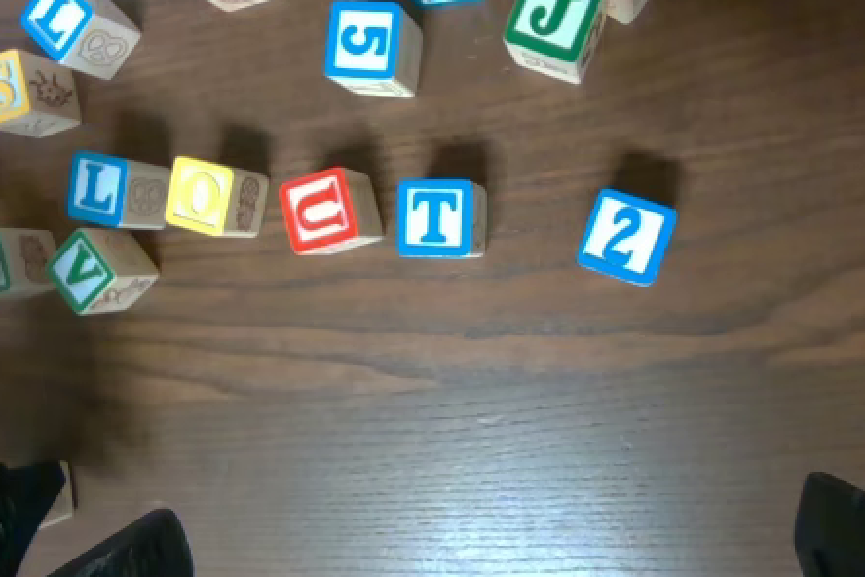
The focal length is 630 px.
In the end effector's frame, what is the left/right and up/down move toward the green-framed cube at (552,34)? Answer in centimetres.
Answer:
right: 2.9 centimetres and up: 6.9 centimetres
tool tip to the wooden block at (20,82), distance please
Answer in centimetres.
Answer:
31.7 centimetres
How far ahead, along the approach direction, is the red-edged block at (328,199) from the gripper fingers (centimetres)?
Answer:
18.3 centimetres
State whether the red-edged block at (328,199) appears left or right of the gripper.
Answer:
left
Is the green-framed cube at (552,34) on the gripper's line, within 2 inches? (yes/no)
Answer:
no
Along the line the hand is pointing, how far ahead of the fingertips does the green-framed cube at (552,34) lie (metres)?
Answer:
0.185 metres
